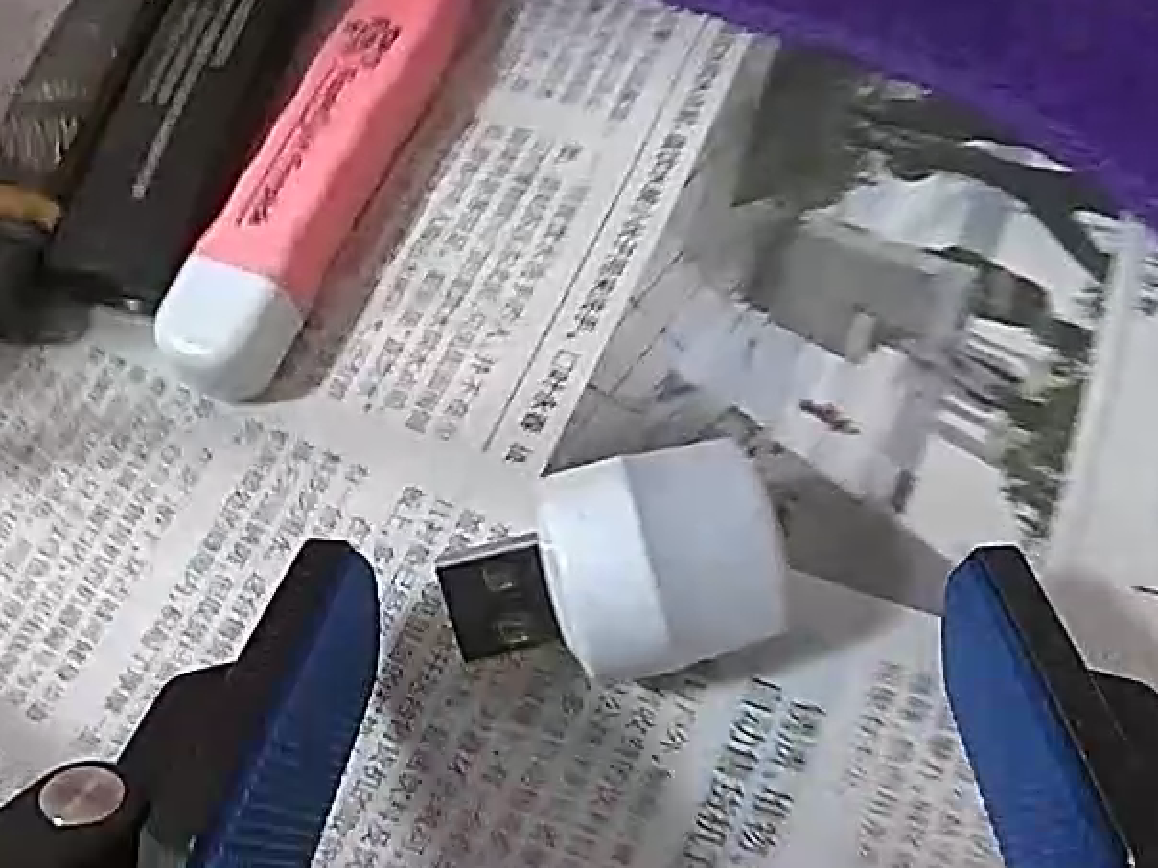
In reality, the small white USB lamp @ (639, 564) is 2 centimeters wide.
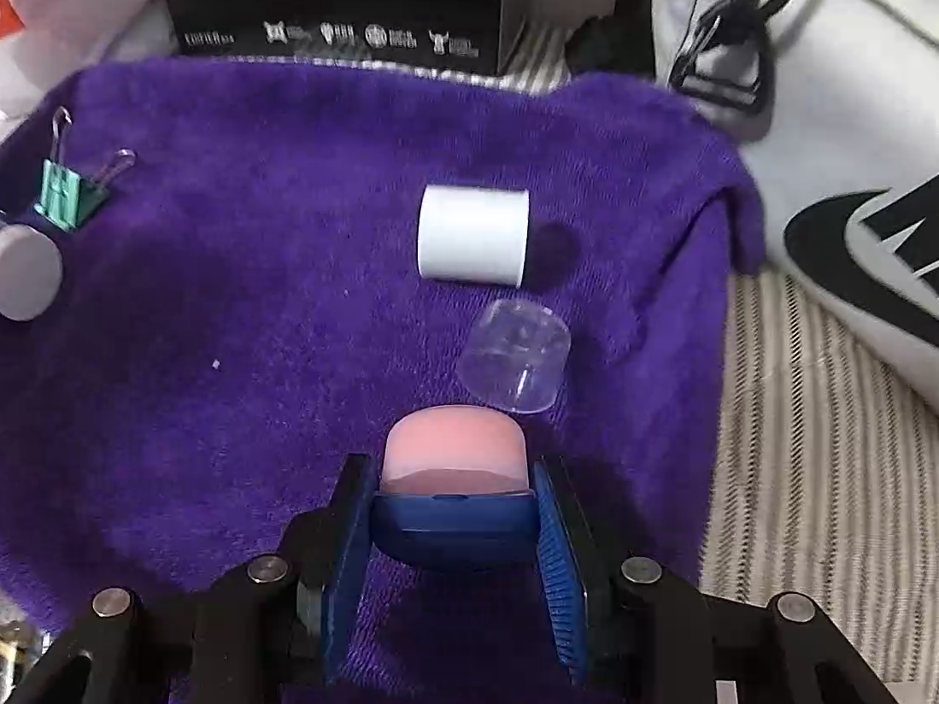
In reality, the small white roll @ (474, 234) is 3 centimeters wide.
